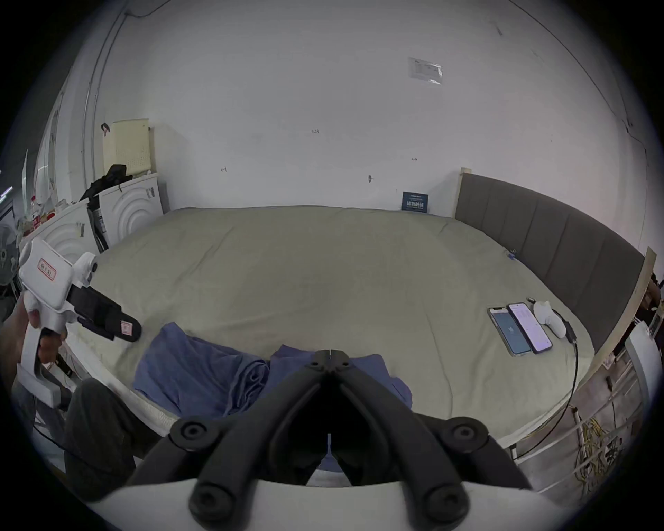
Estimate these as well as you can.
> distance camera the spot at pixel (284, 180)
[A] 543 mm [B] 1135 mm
B
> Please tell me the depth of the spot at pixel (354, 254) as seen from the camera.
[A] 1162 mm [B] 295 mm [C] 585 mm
C
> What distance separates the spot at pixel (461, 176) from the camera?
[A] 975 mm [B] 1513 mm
A
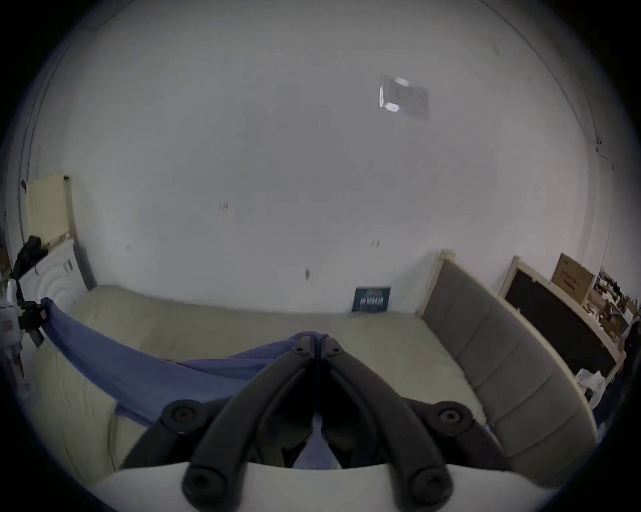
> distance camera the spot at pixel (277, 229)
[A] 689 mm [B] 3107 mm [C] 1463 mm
A
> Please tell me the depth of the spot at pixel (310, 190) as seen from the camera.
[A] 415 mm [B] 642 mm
B
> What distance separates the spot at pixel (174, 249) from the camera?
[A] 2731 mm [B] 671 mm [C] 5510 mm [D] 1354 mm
B
